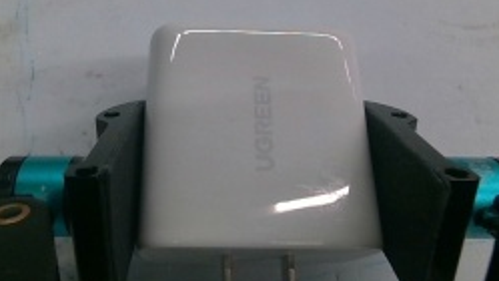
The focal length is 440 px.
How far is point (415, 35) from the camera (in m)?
0.133
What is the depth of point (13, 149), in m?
0.110
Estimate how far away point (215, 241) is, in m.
0.079
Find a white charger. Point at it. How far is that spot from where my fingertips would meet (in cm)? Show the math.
Where the fingertips would meet: at (249, 161), depth ≈ 11.4 cm
White charger: at (257, 183), depth ≈ 8.3 cm
Forward = object depth - fingertip depth = 8.3 - 11.4 = -3.1 cm
Right of the fingertips ≈ -0.1 cm
Down from the fingertips ≈ 0.2 cm
Distance = √(forward² + right² + down²) = √((-3.1)² + (-0.1)² + 0.2²) = 3.1 cm
